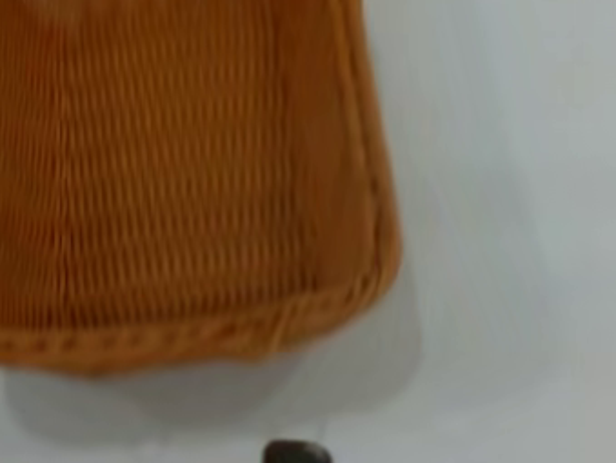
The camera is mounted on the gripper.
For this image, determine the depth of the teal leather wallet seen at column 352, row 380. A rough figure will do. I can't tell, because I don't see any teal leather wallet.
